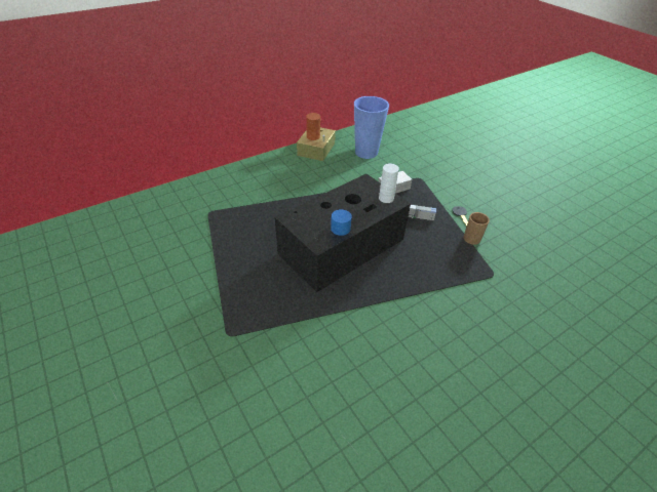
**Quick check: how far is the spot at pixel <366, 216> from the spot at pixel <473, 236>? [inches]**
7.8 inches

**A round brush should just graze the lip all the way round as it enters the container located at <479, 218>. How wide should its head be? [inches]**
1.1 inches

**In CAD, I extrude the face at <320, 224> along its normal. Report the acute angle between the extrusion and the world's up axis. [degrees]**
0°

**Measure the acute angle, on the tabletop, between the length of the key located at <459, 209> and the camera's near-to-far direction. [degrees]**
10°

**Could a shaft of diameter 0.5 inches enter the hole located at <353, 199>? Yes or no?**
Yes

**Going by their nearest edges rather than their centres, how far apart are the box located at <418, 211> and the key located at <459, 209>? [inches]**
1.6 inches

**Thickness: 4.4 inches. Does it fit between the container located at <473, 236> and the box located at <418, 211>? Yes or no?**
No

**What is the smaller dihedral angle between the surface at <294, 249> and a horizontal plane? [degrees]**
90°

